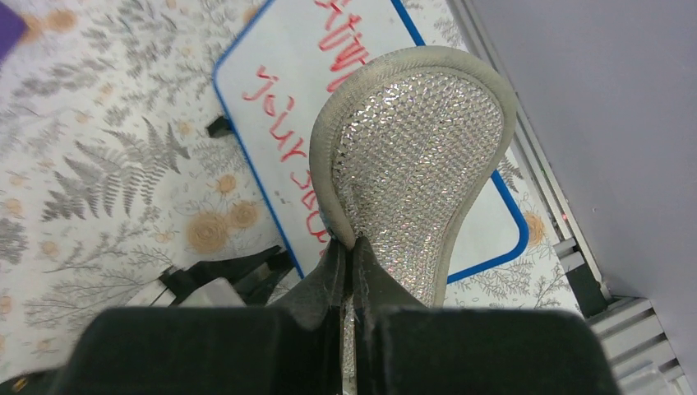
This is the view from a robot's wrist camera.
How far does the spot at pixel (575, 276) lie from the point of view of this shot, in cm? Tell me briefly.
The range from the camera to the spot at pixel (575, 276) is 43 centimetres.
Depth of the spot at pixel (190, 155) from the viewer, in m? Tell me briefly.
From the viewpoint of this photo, the spot at pixel (190, 155) is 0.39 metres away.
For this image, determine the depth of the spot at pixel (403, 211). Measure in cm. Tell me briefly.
The spot at pixel (403, 211) sits 14 centimetres from the camera.
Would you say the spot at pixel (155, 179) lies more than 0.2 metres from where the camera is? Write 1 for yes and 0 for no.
1
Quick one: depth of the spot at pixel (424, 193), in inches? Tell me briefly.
In this image, the depth of the spot at pixel (424, 193) is roughly 5 inches.
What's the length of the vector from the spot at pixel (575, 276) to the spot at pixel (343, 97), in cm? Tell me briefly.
From the spot at pixel (575, 276) to the spot at pixel (343, 97) it is 44 centimetres.
